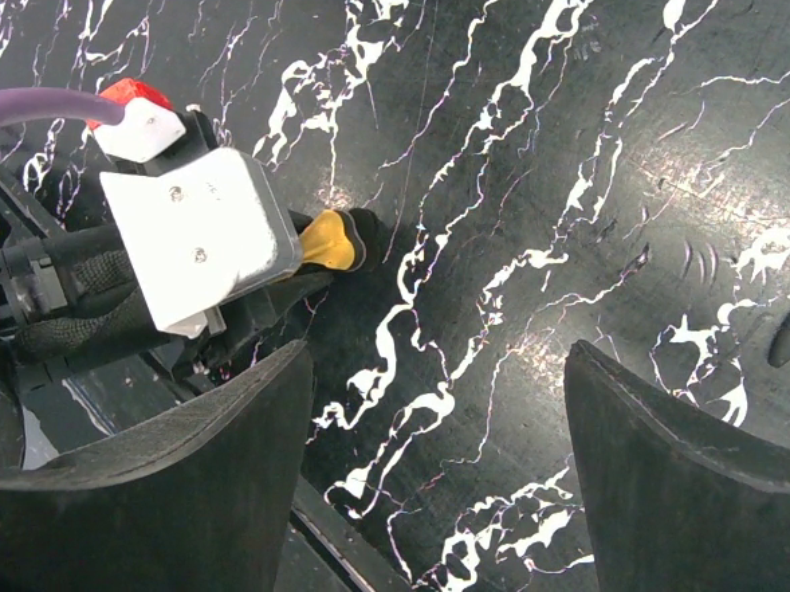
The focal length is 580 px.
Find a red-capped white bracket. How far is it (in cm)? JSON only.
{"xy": [133, 141], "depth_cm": 16.6}
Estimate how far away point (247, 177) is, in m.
0.174
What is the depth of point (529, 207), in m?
0.308
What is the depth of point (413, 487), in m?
0.336
